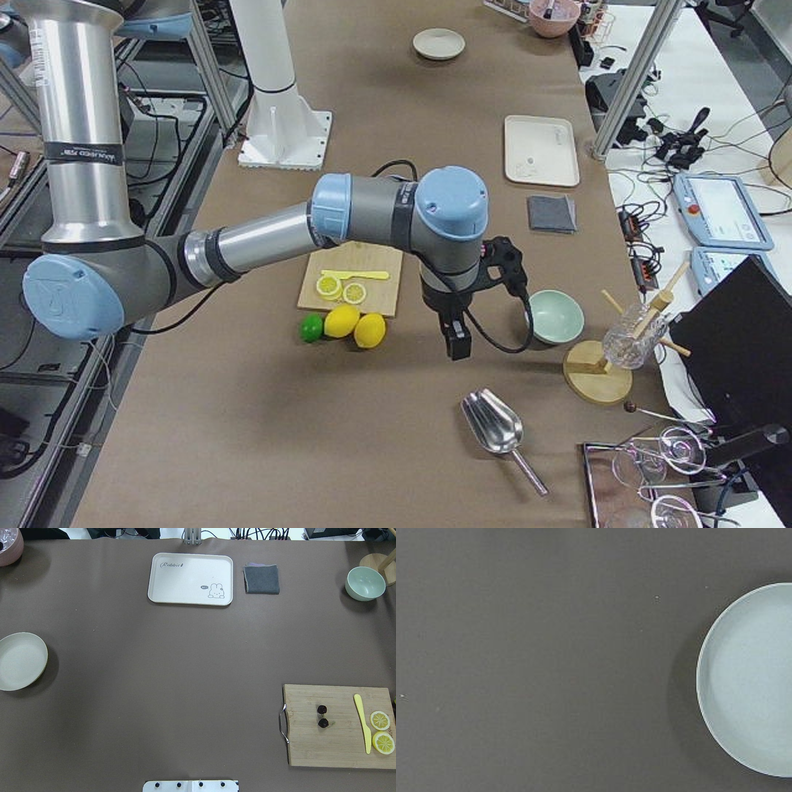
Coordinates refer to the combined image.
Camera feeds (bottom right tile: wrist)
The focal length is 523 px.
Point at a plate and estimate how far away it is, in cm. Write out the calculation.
Location: (790, 679)
Opposite edges: (789, 583), (789, 778)
Size in pixels = 778 - 583 = 195 px
Real size ≈ 20.2 cm
Distance = focal length × real size / size in pixels = 523 × 20.2 / 195 = 54.2 cm
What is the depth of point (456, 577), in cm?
53.2
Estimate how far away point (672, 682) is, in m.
0.549
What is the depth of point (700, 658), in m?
0.538
